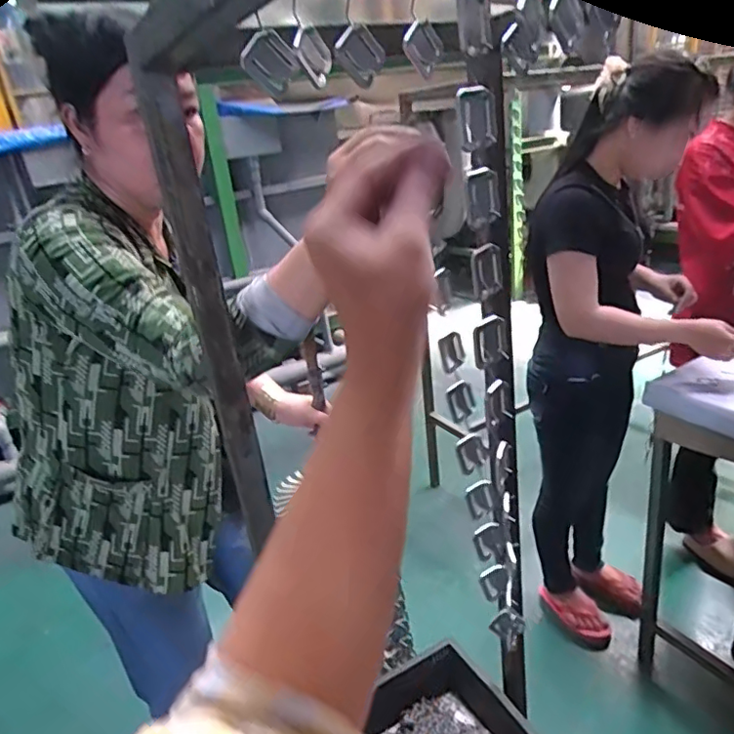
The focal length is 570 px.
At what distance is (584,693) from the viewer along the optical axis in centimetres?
143.9

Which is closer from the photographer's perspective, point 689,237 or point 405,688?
point 405,688

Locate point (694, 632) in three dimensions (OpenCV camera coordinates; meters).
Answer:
(0.934, 0.756, 1.621)

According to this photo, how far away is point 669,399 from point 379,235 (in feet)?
3.638

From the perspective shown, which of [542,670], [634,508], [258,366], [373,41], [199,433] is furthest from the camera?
[634,508]

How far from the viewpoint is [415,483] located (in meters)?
1.609

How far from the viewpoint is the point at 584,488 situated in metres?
1.581

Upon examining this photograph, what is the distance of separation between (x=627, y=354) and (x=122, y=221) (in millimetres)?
1146

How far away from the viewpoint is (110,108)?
2.438 feet

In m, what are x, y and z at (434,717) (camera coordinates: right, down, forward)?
(0.116, 0.601, 0.973)

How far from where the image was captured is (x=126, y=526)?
34.97 inches

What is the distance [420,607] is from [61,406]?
1176mm

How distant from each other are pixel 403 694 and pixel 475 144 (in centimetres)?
100.3

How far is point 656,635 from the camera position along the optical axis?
1.515 m

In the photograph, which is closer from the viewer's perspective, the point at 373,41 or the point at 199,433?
the point at 373,41

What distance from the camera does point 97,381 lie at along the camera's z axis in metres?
0.811

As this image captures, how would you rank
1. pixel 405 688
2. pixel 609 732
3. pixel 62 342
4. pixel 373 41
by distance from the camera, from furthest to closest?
pixel 609 732
pixel 405 688
pixel 62 342
pixel 373 41

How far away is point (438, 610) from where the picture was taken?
5.295 feet

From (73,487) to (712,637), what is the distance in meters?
1.682

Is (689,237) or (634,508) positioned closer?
(689,237)

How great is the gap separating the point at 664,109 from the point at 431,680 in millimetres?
1148

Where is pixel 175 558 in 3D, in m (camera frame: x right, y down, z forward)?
(-0.308, 0.308, 0.913)

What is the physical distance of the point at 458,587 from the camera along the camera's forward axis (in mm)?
1626
